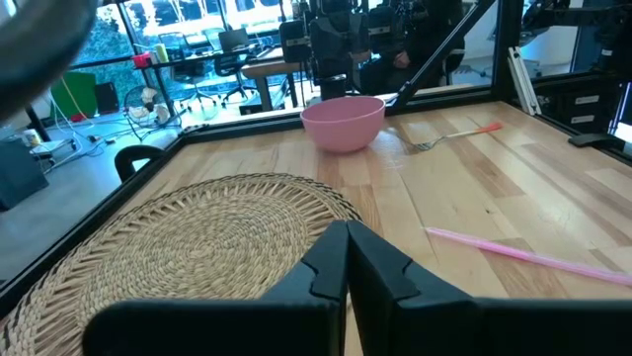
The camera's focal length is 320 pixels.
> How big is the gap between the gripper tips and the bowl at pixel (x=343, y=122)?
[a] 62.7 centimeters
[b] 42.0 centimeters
[b]
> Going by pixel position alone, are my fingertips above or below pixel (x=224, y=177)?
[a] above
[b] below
[b]
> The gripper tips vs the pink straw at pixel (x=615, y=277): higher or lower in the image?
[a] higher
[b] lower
[a]
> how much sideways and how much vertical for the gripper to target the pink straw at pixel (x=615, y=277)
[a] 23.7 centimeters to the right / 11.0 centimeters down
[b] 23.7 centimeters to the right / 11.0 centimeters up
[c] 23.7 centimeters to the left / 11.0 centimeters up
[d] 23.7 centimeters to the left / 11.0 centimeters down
[a]
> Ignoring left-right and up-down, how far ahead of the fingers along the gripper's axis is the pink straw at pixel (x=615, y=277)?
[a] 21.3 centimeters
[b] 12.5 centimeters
[b]
